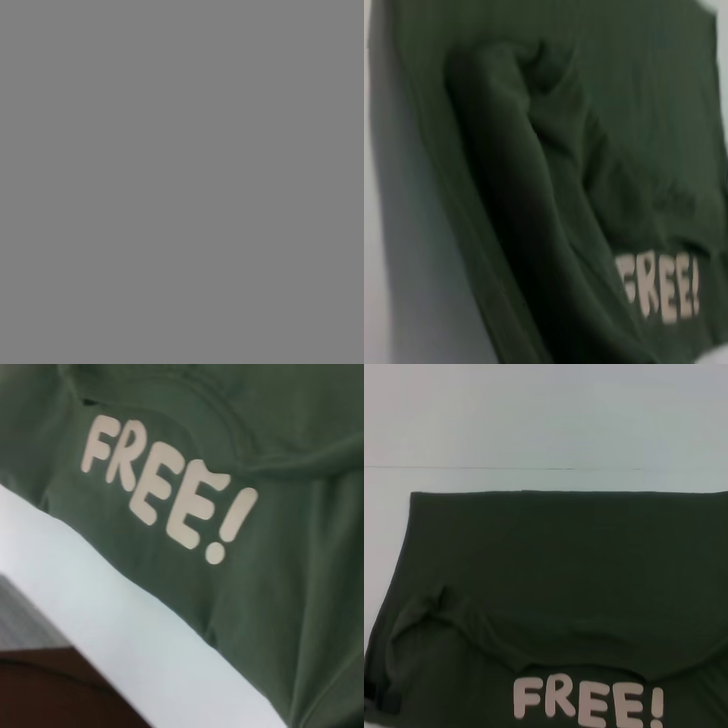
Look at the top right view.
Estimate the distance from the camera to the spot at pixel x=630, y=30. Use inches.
Around 16.0in

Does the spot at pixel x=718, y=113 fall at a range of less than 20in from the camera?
No

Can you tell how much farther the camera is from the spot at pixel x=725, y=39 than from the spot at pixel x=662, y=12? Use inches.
Around 8.8in

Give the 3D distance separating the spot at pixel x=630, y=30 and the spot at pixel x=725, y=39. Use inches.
Around 14.1in

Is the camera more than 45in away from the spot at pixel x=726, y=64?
No

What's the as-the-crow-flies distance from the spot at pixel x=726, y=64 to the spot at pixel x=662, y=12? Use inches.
Around 9.9in

